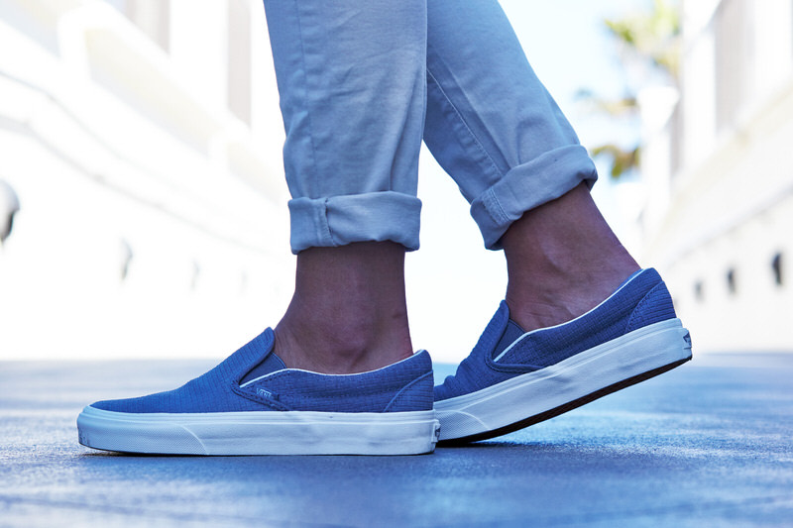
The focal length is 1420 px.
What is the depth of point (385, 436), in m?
1.13
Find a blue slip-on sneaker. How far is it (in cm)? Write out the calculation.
Position in the image: (274, 412)
Edge pixels: (77, 421), (431, 403)
Span in pixels = √((431 − 77)² + (421 − 403)²) = 354 px
Actual span ≈ 28.8 cm
Distance from the camera = focal length × actual span ÷ span in pixels = 1420 × 28.8 ÷ 354 = 115.5 cm
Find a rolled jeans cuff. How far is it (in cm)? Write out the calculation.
Position in the image: (355, 220)
Edge pixels: (291, 224), (419, 216)
Span in pixels = √((419 − 291)² + (224 − 216)²) = 128 px
Actual span ≈ 10.1 cm
Distance from the camera = focal length × actual span ÷ span in pixels = 1420 × 10.1 ÷ 128 = 112.0 cm
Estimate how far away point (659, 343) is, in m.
1.17
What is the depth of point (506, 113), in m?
1.21
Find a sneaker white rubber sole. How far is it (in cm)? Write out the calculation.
Position in the image: (262, 433)
Edge pixels: (80, 433), (437, 433)
Span in pixels = 437 − 80 = 357 px
Actual span ≈ 28.9 cm
Distance from the camera = focal length × actual span ÷ span in pixels = 1420 × 28.9 ÷ 357 = 115.0 cm
